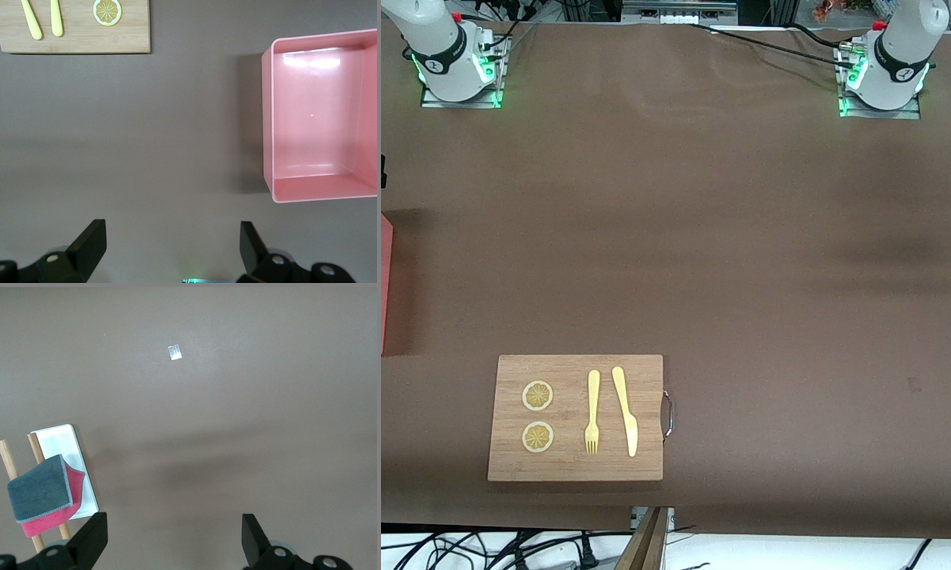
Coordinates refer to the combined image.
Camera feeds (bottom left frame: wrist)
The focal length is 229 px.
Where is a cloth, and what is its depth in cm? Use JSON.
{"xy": [42, 493], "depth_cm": 44.7}
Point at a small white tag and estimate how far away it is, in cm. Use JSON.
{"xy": [174, 352], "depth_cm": 50.1}
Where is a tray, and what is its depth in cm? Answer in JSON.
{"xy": [56, 441], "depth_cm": 54.8}
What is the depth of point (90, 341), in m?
0.500
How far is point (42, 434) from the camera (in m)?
0.544
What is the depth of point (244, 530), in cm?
14.6
